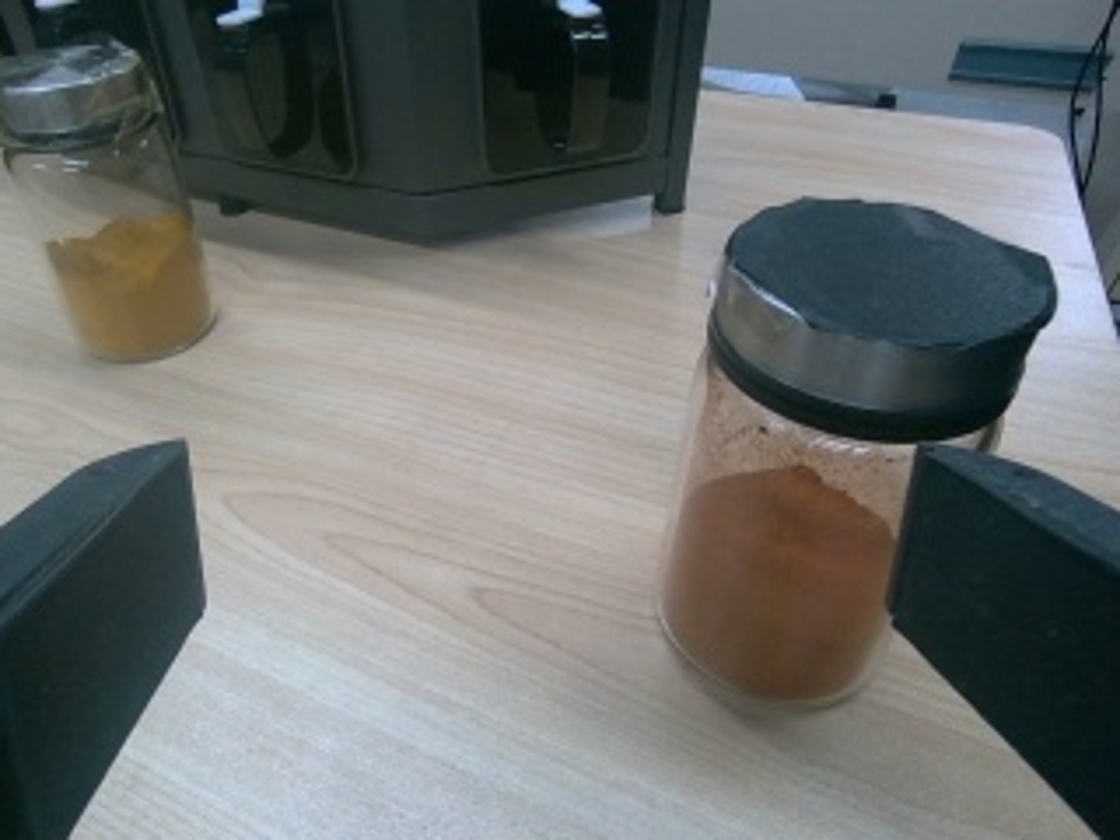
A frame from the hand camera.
Which wording, closer to or farther from, turns 'the silver-lidded jar located at x=68, y=99 is ___ the lens than the black-lidded jar located at x=883, y=309' into an incorrect statement? Closer to
Which side of the black-lidded jar located at x=883, y=309, right or left as the camera sees it, would you poke so that it slides closer to the silver-lidded jar located at x=68, y=99? Right
If a tool must reach the black-lidded jar located at x=883, y=309 from the side not facing the silver-lidded jar located at x=68, y=99, is that right or left, from the camera's view? Right
